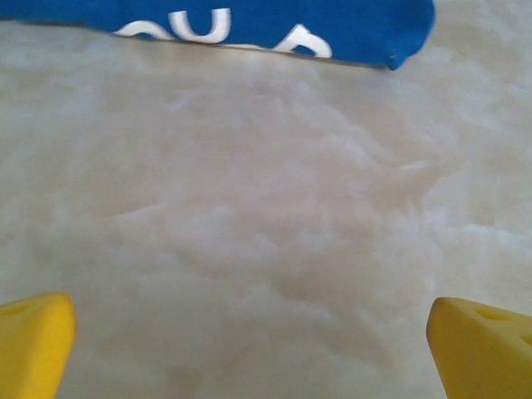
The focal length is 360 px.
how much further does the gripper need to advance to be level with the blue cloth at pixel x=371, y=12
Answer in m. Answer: 0.126 metres
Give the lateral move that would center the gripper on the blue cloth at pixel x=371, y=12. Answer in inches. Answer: 2.3 inches right
